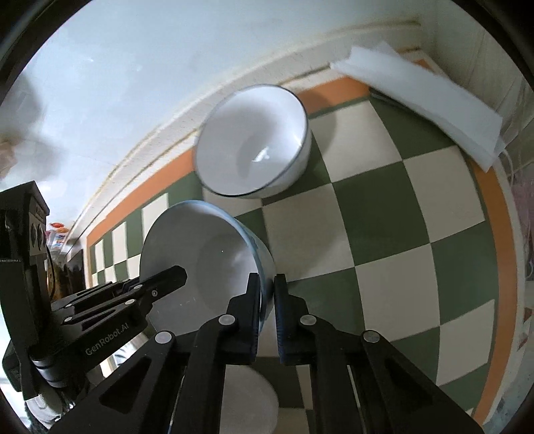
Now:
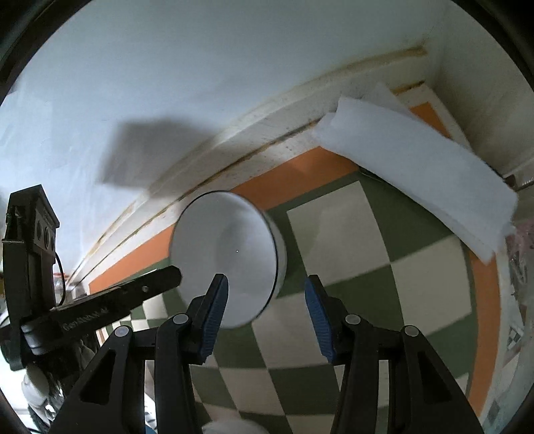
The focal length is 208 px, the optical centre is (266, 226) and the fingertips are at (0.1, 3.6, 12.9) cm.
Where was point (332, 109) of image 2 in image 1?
[346, 56]
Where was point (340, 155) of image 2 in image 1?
[360, 81]
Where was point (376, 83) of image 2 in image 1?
[381, 41]
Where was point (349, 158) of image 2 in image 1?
[367, 84]
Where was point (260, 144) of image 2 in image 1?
[286, 76]
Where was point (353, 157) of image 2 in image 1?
[372, 83]
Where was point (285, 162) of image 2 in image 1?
[306, 89]
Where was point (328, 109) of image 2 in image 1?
[344, 54]
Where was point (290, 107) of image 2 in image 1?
[315, 47]
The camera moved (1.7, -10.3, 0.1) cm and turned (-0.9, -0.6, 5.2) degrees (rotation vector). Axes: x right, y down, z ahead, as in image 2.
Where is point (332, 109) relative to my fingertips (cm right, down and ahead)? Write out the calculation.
Same point in image 1: (346, 56)
Lens distortion: too large to triangulate
Depth by eye ≈ 16.1 cm
Right of the camera ≈ 6.0 cm
Down from the camera ≈ -10.7 cm
Offset = (right, down, depth) - fingertips = (6.0, -10.7, 16.1) - (0.1, 3.6, 12.9) = (5.9, -14.3, 3.2) cm
Is that point where the fingertips would close? no
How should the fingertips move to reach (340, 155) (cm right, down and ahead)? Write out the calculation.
Same point in image 1: (360, 81)
Lens distortion: too large to triangulate
Depth by eye ≈ 16.2 cm
Right of the camera ≈ 6.4 cm
Down from the camera ≈ -6.1 cm
Offset = (right, down, depth) - fingertips = (6.4, -6.1, 16.2) - (0.1, 3.6, 12.9) = (6.3, -9.7, 3.3) cm
Is that point where the fingertips would close? no
